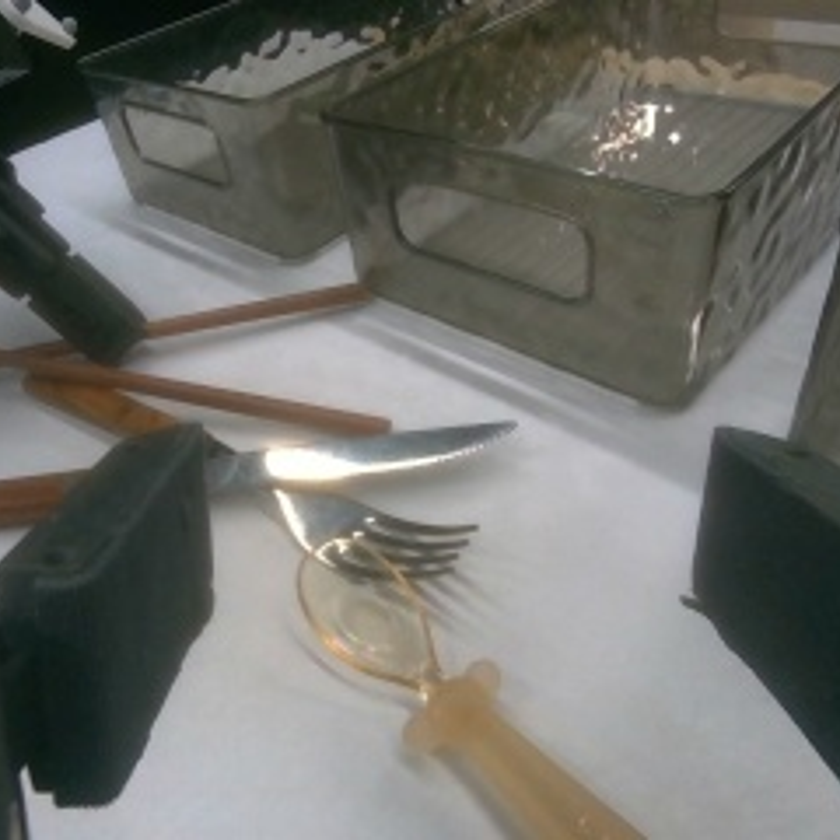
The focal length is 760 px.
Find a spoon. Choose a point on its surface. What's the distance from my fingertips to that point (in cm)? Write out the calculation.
Where the fingertips would meet: at (444, 464), depth ~ 11.2 cm
Spoon: at (365, 610), depth ~ 20.9 cm
Forward = object depth - fingertip depth = 20.9 - 11.2 = 9.7 cm
Right of the fingertips ~ -1.4 cm
Down from the fingertips ~ 4.6 cm
Straight-line distance = sqrt(forward**2 + right**2 + down**2) = sqrt(9.7**2 + (-1.4)**2 + 4.6**2) = 10.8 cm
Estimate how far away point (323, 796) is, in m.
0.173
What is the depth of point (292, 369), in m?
0.296
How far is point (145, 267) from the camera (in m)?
0.374
